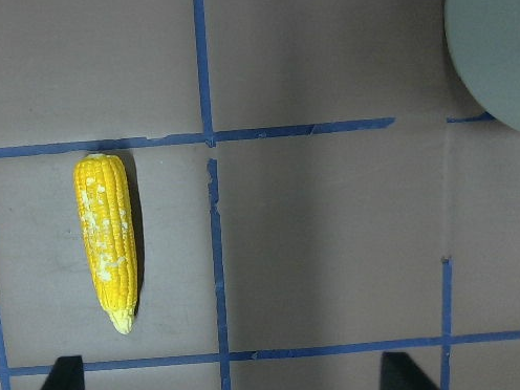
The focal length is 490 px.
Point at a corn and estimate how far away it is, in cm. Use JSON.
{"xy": [100, 179], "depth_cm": 44.0}
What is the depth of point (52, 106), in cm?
47.0
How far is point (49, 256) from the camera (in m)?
0.499
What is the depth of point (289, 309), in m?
0.512
